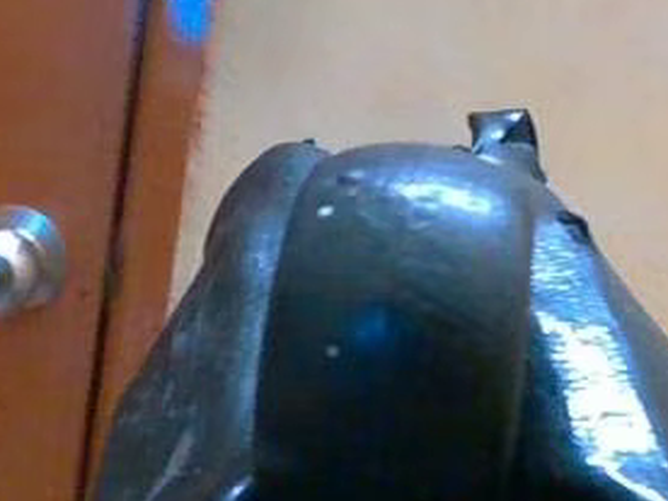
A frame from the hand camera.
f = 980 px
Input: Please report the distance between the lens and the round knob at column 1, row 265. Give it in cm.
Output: Approximately 57.3 cm.
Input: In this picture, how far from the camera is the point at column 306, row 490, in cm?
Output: I'd estimate 6.1 cm.
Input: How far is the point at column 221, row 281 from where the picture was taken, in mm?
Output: About 72 mm.
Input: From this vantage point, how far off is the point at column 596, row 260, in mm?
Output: Depth: 72 mm.
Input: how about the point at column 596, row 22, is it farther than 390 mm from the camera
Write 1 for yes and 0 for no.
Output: 1
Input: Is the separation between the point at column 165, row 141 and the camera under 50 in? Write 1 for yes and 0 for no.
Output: 1
